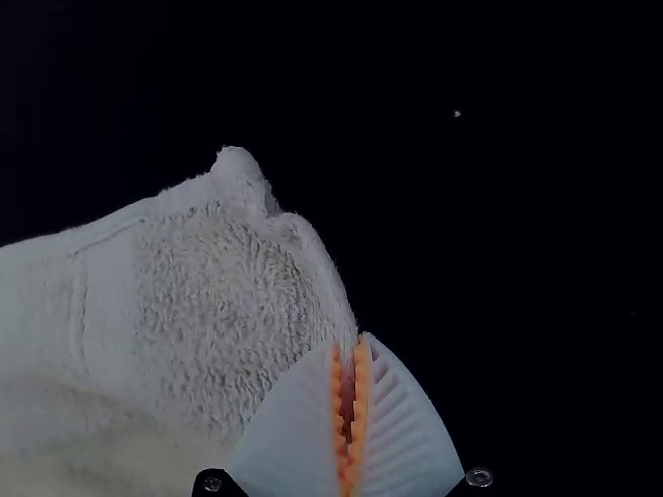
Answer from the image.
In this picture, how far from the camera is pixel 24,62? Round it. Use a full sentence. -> In camera coordinates, pixel 24,62 has a depth of 14 in.
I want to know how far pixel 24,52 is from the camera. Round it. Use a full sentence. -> In camera coordinates, pixel 24,52 has a depth of 14 in.
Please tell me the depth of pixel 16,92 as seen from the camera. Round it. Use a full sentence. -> Pixel 16,92 has a depth from the camera of 14 in.
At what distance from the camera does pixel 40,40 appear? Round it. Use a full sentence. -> The distance between the lens and pixel 40,40 is 14 in.
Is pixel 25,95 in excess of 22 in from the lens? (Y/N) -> N
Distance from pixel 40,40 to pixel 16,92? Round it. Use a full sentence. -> Pixel 16,92 and pixel 40,40 are 2 in apart.
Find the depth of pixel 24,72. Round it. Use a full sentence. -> Pixel 24,72 has a depth from the camera of 14 in.
